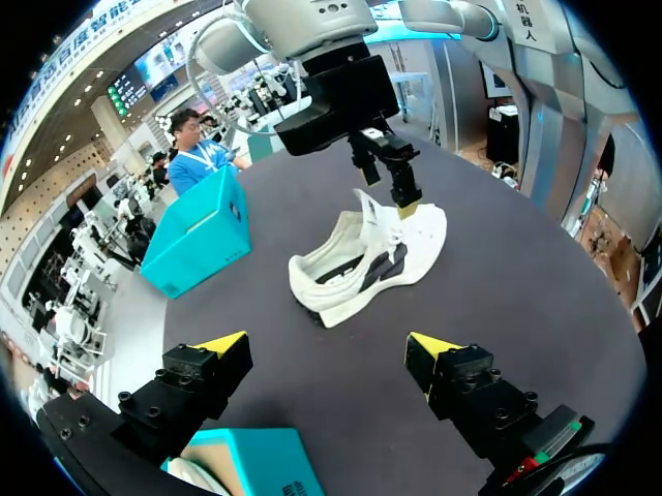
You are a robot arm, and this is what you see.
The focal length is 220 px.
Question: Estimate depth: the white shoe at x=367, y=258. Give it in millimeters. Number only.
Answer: 282

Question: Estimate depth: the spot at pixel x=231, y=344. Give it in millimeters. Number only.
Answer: 87

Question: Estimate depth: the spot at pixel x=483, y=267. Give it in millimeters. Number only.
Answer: 305

